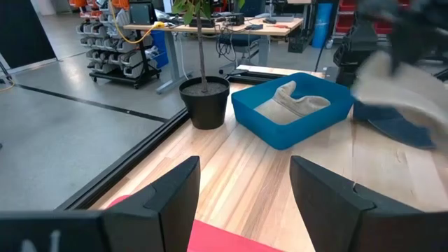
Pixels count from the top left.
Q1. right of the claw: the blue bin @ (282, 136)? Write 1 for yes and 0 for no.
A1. 1

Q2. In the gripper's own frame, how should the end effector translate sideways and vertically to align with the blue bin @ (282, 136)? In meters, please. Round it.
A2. 0.10 m right; 0.12 m down

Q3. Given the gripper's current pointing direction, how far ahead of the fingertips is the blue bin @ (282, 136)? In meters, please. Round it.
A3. 0.33 m

